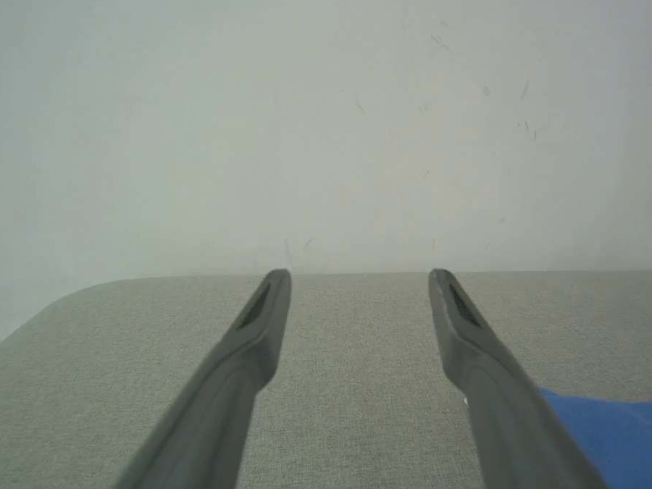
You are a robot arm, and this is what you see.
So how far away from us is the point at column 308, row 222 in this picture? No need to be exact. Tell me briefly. I'd say 621 mm.
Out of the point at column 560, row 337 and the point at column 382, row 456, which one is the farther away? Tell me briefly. Farther: the point at column 560, row 337
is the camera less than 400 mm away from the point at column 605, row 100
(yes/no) No.
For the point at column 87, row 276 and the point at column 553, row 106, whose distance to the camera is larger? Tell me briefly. The point at column 87, row 276 is farther.
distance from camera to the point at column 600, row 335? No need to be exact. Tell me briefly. Close to 325 mm.
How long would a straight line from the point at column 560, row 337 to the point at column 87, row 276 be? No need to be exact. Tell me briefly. 751 mm or so.
